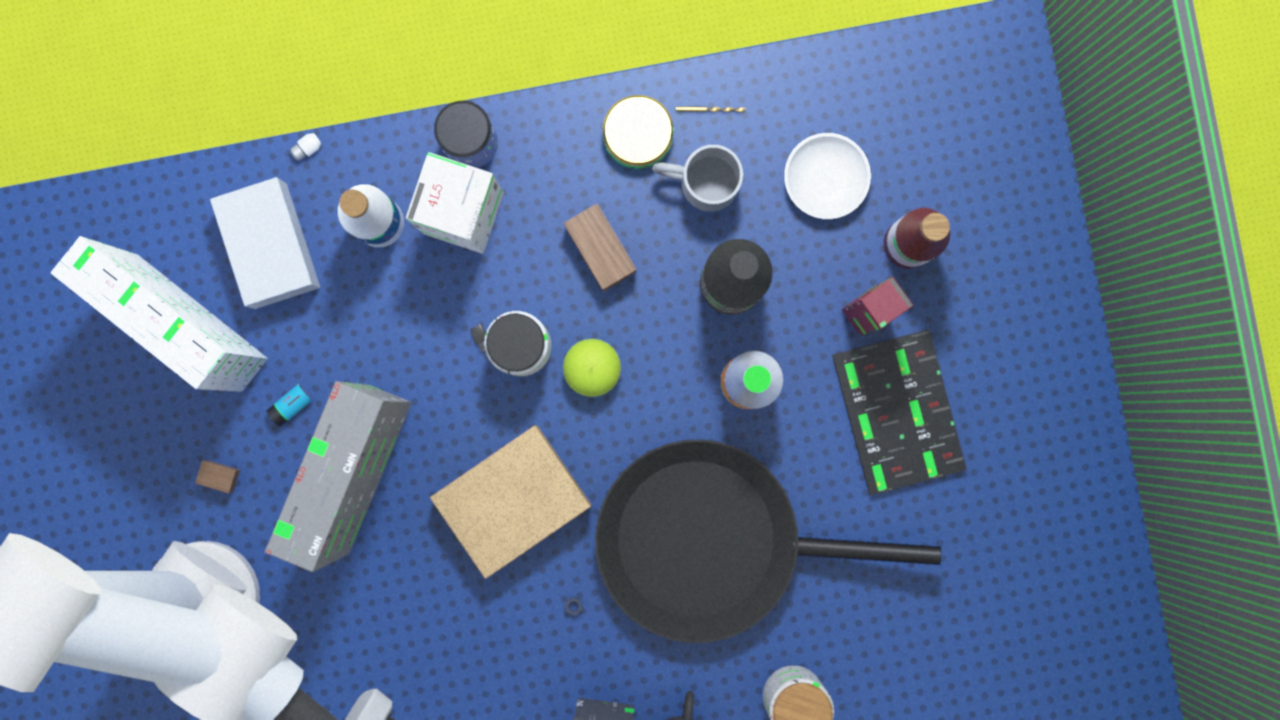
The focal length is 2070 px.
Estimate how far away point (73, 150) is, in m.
3.173
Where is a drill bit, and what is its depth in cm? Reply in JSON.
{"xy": [707, 109], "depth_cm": 249.1}
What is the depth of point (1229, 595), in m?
2.170
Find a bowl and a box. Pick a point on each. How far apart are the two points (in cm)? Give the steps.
Bowl: pixel (827, 175), depth ~ 249.0 cm
Box: pixel (510, 501), depth ~ 242.1 cm
Difference in the image plane ~ 54.1 cm
Depth difference = 249.0 - 242.1 = 6.9 cm
Total distance = sqrt(difference in the image plane**2 + depth difference**2) = sqrt(54.1**2 + 6.9**2) = 54.5 cm
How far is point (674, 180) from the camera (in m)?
2.494
